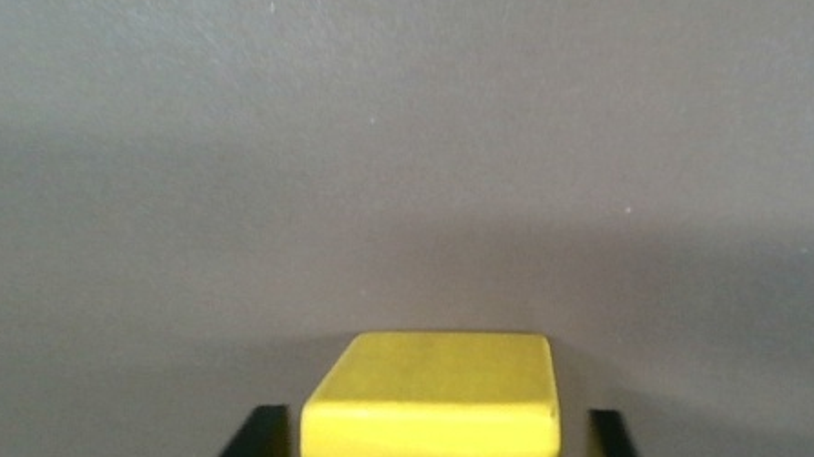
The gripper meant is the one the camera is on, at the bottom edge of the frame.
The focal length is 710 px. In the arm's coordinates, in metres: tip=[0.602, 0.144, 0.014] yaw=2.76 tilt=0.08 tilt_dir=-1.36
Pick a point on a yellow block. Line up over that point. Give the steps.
Yellow block: pixel (430, 428)
Going straight down, the gripper lands at: (442, 443)
Error right in the image: about 0.001 m
Error up in the image: about 0.016 m
Image right, in the arm's axes = (cos(yaw), sin(yaw)) = (cos(2.76), sin(2.76)) = (-0.928, 0.372)
Image up, in the arm's axes = (-sin(yaw), cos(yaw)) = (-0.372, -0.928)
Move = error right * image right + error up * image up = 0.001 * (-0.928, 0.372) + 0.016 * (-0.372, -0.928) = (-0.007, -0.014) m
Target = tip + move = (0.602, 0.144) + (-0.007, -0.014) = (0.595, 0.130) m
Length of the move = sqrt((-0.007)^2 + (-0.014)^2) = 0.016 m
Already lined up (within 0.02 m)? 0.016 < 0.02, so yes
